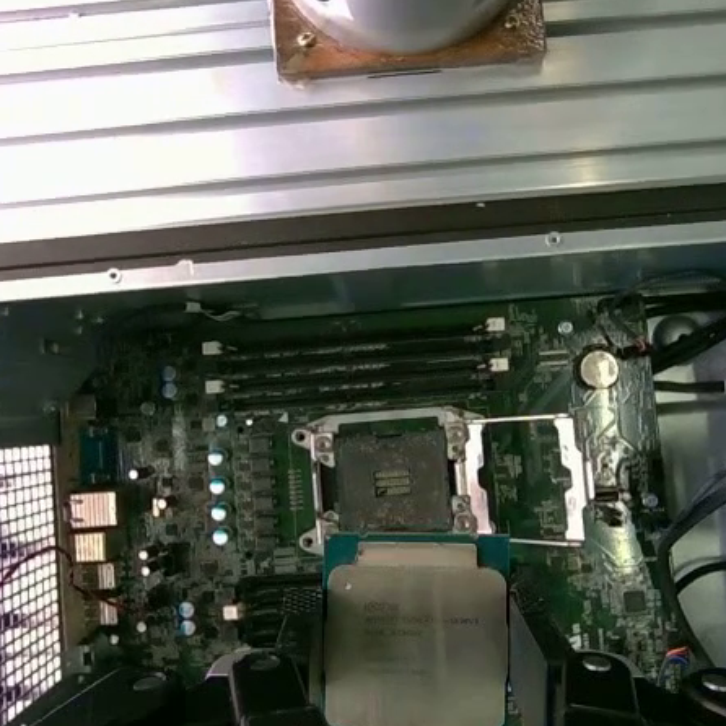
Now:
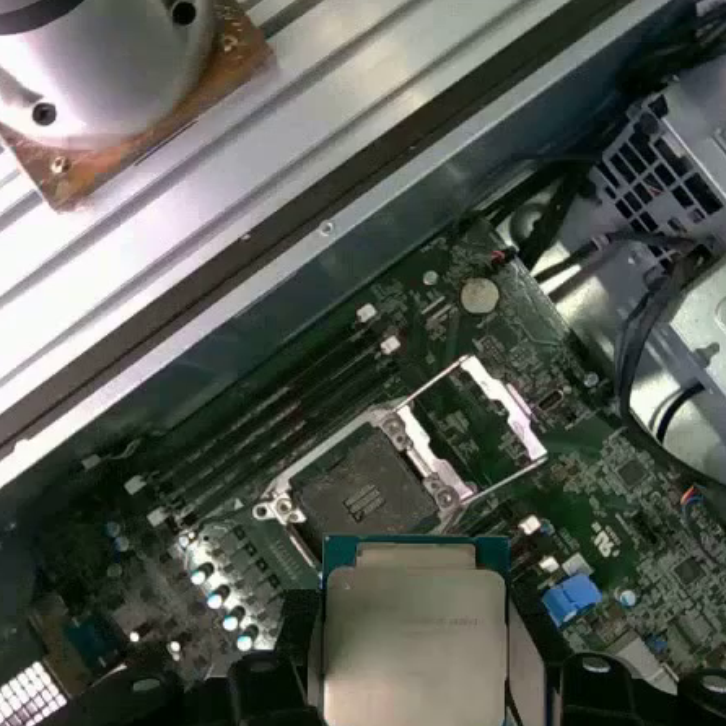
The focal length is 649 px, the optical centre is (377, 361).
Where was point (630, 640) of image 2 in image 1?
hidden
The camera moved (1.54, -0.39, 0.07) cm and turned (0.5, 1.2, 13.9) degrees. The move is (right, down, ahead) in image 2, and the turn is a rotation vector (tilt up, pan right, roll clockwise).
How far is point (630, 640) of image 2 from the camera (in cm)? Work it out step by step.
Same point in image 1: hidden, so can't triangulate
Depth ≈ 33.4 cm
